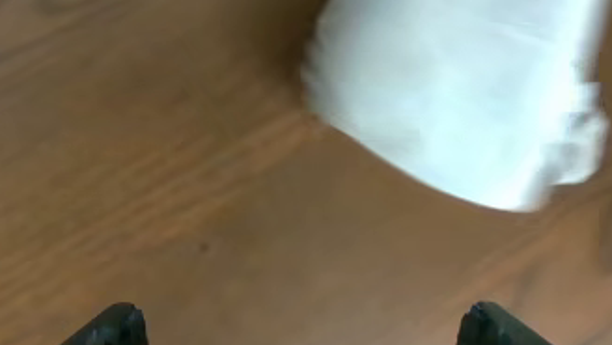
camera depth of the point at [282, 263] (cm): 46.3
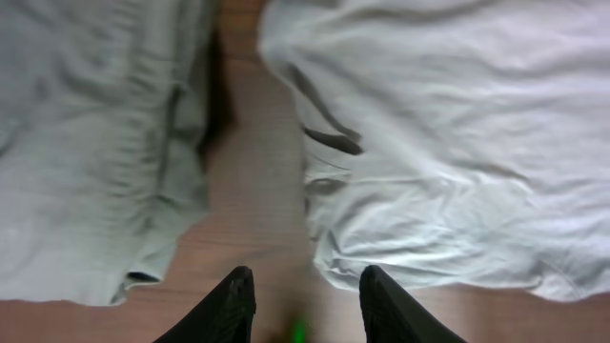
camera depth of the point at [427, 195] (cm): 27.7
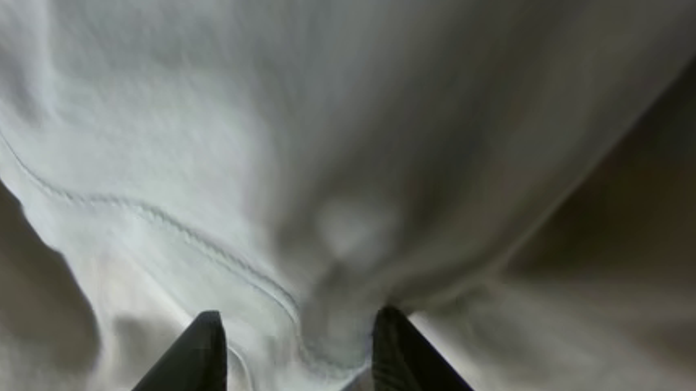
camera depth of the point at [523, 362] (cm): 10.5
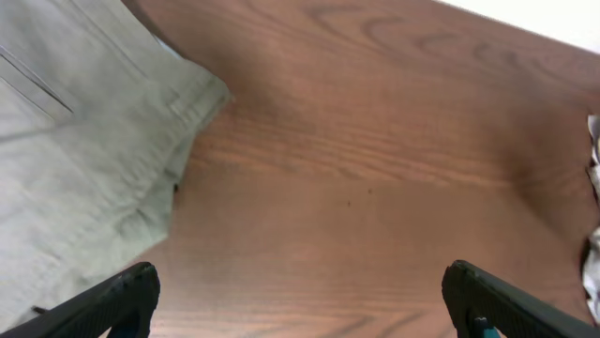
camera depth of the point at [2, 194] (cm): 18.6
